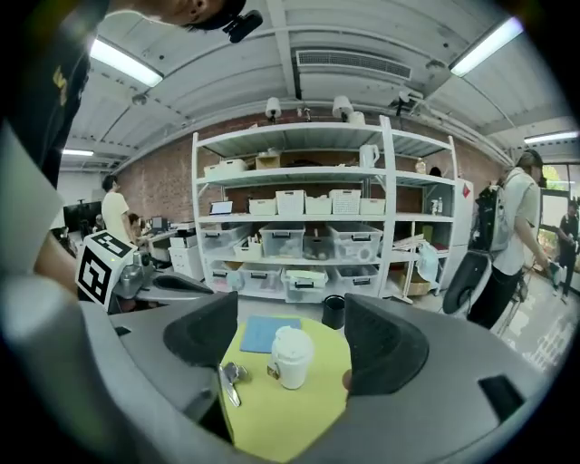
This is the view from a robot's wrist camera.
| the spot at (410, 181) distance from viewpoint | 1.23 meters. |
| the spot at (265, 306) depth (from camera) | 1.43 meters. |
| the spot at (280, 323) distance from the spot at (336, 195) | 1.02 meters. |
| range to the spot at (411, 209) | 1.58 meters. |
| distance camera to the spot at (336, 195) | 1.12 meters. |
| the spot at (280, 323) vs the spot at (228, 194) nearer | The spot at (280, 323). |
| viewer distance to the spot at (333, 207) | 1.17 meters. |
